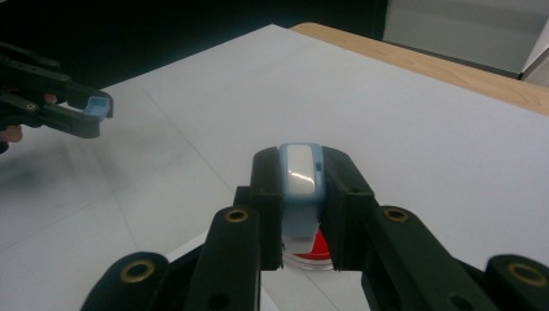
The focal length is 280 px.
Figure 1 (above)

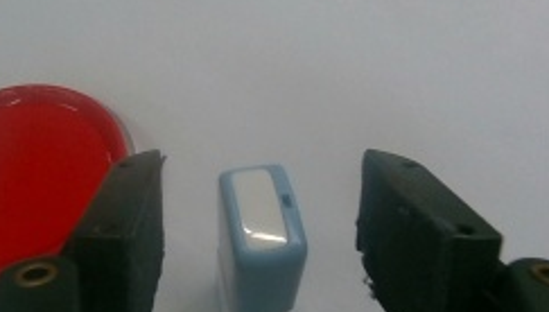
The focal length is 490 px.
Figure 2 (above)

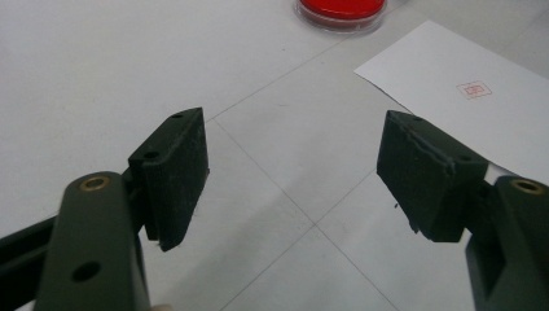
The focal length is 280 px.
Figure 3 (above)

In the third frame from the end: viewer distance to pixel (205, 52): 51.1 centimetres
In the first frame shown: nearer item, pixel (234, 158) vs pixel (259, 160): pixel (259, 160)
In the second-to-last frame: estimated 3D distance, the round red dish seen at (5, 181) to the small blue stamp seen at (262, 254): 10.3 centimetres
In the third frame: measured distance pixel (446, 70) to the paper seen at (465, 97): 2.9 centimetres
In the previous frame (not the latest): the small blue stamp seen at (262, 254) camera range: 9.4 centimetres
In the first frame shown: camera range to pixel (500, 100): 31.6 centimetres
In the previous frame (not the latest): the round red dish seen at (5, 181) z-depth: 15.1 centimetres
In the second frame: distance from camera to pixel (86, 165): 15.7 centimetres
